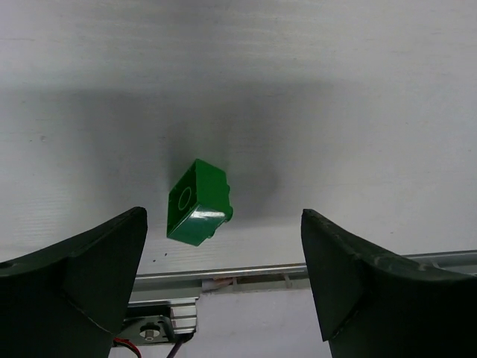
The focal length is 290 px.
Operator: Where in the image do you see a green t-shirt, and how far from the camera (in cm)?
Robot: Can't see any green t-shirt
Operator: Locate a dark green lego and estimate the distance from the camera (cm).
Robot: (198,203), 13.4 cm
